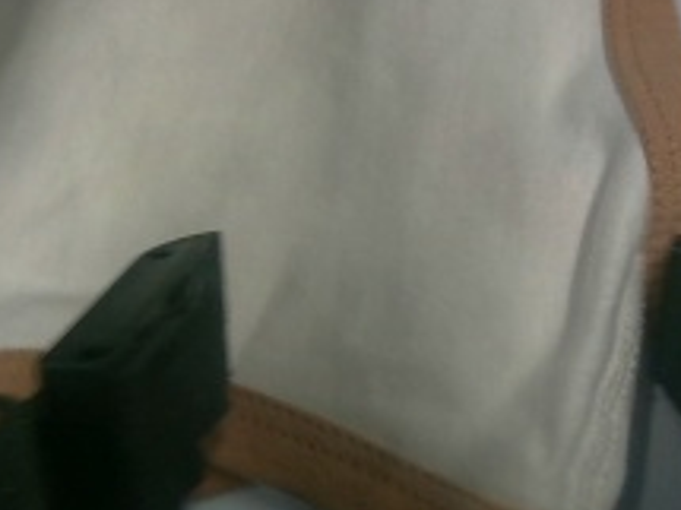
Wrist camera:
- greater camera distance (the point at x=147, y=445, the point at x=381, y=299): point at x=381, y=299
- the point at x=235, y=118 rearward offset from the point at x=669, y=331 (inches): 1.1
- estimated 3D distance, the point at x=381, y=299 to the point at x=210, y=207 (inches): 1.2
